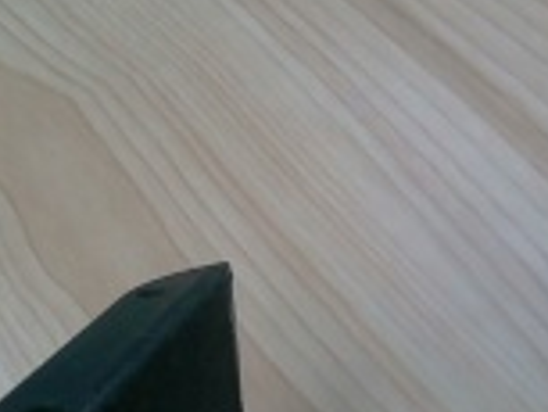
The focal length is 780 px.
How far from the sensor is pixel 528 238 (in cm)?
14.2

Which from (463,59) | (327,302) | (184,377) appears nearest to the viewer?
(184,377)

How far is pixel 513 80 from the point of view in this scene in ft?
0.546

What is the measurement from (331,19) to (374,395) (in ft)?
0.313

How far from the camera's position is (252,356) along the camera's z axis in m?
0.141

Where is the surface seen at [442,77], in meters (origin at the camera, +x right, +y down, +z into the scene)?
(0.037, -0.029, 0.171)

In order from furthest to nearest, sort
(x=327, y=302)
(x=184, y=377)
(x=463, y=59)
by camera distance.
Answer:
(x=463, y=59) → (x=327, y=302) → (x=184, y=377)

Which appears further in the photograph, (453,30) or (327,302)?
(453,30)

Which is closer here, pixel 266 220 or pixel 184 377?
pixel 184 377

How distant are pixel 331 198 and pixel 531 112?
0.153ft

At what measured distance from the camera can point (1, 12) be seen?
211 millimetres

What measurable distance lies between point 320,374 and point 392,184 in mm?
43

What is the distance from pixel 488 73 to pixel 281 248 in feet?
0.200

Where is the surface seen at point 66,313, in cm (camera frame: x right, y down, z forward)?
(-3.7, 2.0, 15.5)

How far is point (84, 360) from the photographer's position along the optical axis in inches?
2.93

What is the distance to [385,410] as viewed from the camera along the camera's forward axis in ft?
0.422

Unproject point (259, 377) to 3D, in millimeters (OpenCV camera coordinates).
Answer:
(-2, 30, 138)

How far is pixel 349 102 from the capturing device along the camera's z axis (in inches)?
6.78

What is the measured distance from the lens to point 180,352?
0.080 m

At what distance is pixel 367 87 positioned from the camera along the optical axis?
6.83 inches

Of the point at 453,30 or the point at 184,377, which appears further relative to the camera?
the point at 453,30

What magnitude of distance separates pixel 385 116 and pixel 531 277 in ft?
0.164
